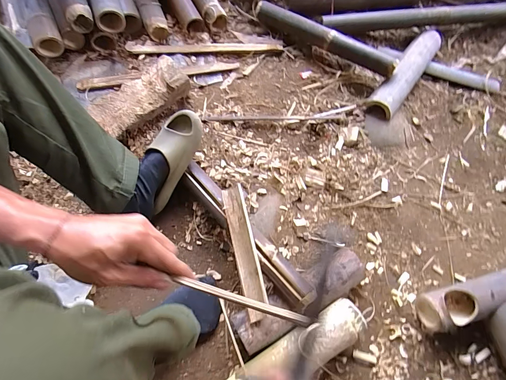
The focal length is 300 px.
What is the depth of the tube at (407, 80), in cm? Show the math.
Opposite edges: (441, 37), (380, 116)
Physical size ≈ 27.0 cm
Size in pixels = √((441 - 380)² + (116 - 37)²) = 100 px
Depth = focal length · physical size / size in pixels = 300 · 27.0 / 100 = 81.0 cm
